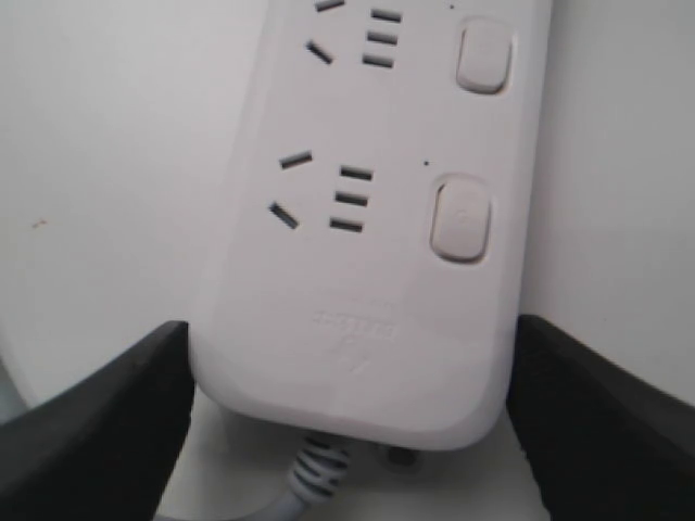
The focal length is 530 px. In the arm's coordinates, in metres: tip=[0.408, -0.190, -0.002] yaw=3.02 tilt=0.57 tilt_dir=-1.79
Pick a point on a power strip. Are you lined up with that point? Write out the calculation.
Power strip: at (369, 272)
Where the gripper would land: (353, 378)
Gap right in the picture ≈ 0.002 m
Gap up in the picture ≈ 0.022 m
Picture right, in the arm's axes = (cos(yaw), sin(yaw)) = (cos(3.02), sin(3.02)) = (-0.993, 0.121)
Picture up, in the arm's axes = (-sin(yaw), cos(yaw)) = (-0.121, -0.993)
Move = gap right * picture right + gap up * picture up = 0.002 * (-0.993, 0.121) + 0.022 * (-0.121, -0.993) = (-0.005, -0.022) m
Target = tip + move = (0.408, -0.190) + (-0.005, -0.022) = (0.403, -0.212) m
Length of the move = sqrt((-0.005)^2 + (-0.022)^2) = 0.023 m
Lined up (within 0.02 m)? 0.023 >= 0.02, so no
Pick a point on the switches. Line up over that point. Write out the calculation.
Switches: at (462, 217)
Where the gripper would land: (353, 378)
Gap right in the picture ≈ 0.023 m
Gap up in the picture ≈ 0.035 m
Picture right, in the arm's axes = (cos(yaw), sin(yaw)) = (cos(3.02), sin(3.02)) = (-0.993, 0.121)
Picture up, in the arm's axes = (-sin(yaw), cos(yaw)) = (-0.121, -0.993)
Move = gap right * picture right + gap up * picture up = 0.023 * (-0.993, 0.121) + 0.035 * (-0.121, -0.993) = (-0.027, -0.032) m
Target = tip + move = (0.408, -0.190) + (-0.027, -0.032) = (0.381, -0.222) m
Length of the move = sqrt((-0.027)^2 + (-0.032)^2) = 0.042 m
Already lined up (within 0.02 m)? 0.042 >= 0.02, so no
